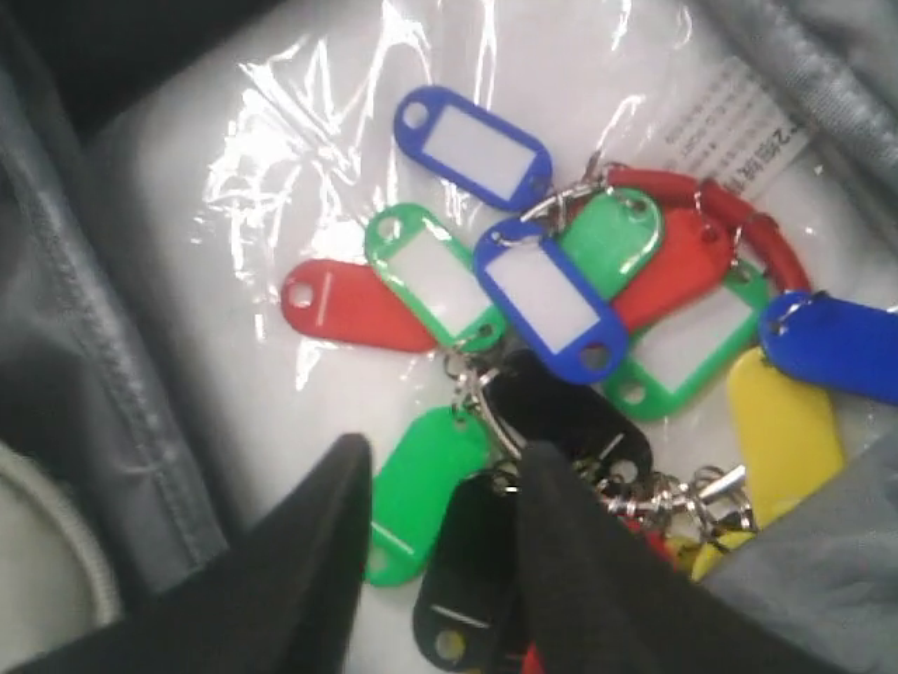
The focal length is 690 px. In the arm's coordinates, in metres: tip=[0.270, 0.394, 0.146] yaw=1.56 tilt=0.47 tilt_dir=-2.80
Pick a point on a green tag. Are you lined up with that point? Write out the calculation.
Green tag: pixel (420, 492)
Going straight down, the gripper lands at: (475, 453)
Error right in the image ≈ -0.014 m
Error up in the image ≈ -0.010 m
Image right, in the arm's axes = (cos(yaw), sin(yaw)) = (cos(1.56), sin(1.56)) = (0.011, 1.000)
Image up, in the arm's axes = (-sin(yaw), cos(yaw)) = (-1.000, 0.011)
Move = error right × image right + error up × image up = -0.014 × (0.011, 1.000) + (-0.010) × (-1.000, 0.011) = (0.010, -0.014) m
New position = tip + move = (0.270, 0.394) + (0.010, -0.014) = (0.280, 0.380) m
Distance to move = √(0.010² + (-0.014)²) = 0.017 m
Lined up (within 0.02 m)? 0.017 < 0.02, so yes
